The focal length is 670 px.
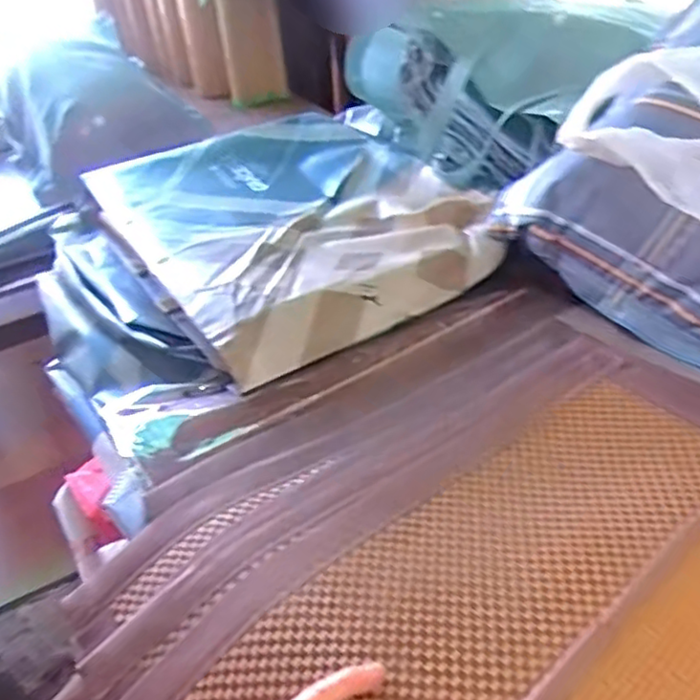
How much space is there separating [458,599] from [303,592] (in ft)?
0.32

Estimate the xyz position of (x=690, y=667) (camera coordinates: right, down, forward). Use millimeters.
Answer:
(189, 176, 377)

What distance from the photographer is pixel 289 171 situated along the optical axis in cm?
98.8

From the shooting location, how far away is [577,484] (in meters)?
0.49

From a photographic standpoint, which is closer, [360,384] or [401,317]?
[360,384]

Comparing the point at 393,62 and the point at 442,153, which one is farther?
the point at 393,62

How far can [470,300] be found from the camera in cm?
71.2

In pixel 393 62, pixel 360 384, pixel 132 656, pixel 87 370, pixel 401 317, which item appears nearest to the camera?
pixel 132 656

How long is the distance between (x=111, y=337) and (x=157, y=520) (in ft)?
1.07

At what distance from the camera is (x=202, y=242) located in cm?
78.6

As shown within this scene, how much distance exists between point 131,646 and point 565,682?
266 millimetres

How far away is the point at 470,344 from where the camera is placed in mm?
655

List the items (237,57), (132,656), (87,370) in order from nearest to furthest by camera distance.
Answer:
1. (132,656)
2. (87,370)
3. (237,57)

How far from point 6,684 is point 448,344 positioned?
4.085ft

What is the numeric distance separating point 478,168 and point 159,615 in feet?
2.01

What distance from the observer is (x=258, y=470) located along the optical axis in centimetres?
52.7

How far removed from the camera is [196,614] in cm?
43.2

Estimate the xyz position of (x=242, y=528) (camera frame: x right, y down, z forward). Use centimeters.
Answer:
(-7.6, 12.6, 47.5)

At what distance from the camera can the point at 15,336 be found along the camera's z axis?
5.399ft

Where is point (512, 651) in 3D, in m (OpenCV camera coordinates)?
(0.093, 0.173, 0.389)

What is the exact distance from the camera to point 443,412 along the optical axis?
1.877 feet

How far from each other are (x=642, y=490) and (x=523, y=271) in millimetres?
345

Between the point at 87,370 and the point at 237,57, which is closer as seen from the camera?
the point at 87,370
